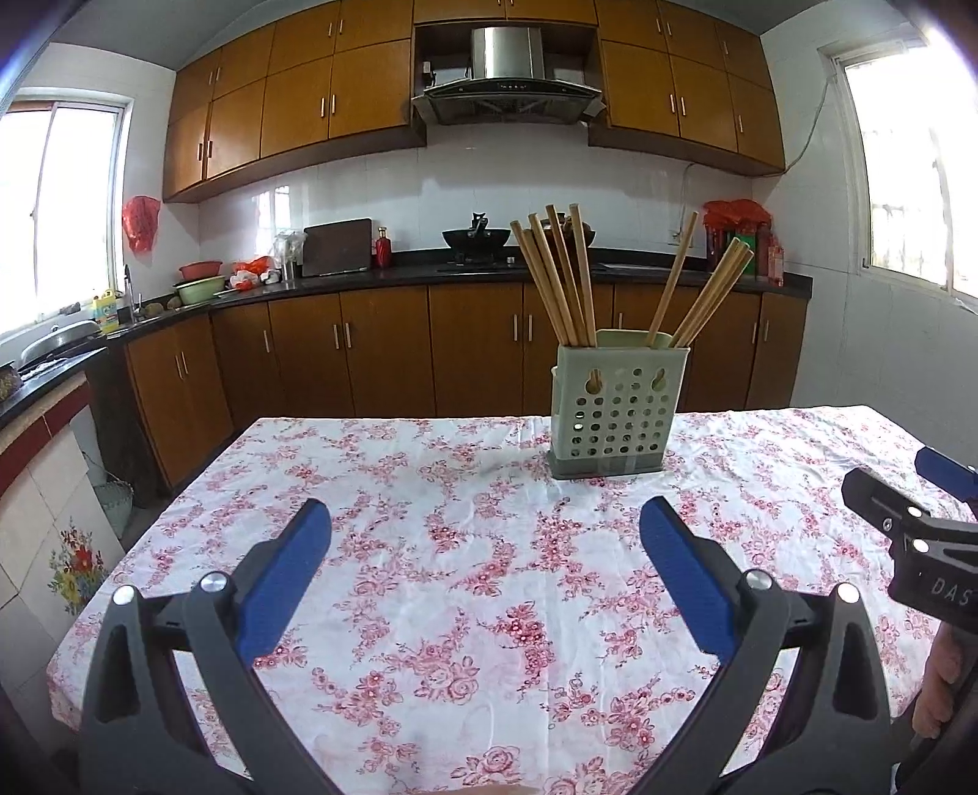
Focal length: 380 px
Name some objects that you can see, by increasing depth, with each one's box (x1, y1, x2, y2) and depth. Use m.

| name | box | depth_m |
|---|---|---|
| wooden chopstick | [510, 221, 569, 346] | 0.260 |
| wooden chopstick | [529, 213, 581, 347] | 0.266 |
| brown wooden cabinet | [746, 293, 807, 410] | 1.405 |
| brown wooden cabinet | [268, 295, 355, 418] | 1.446 |
| brown wooden cabinet | [340, 287, 435, 418] | 1.451 |
| brown wooden cabinet | [212, 303, 285, 430] | 1.452 |

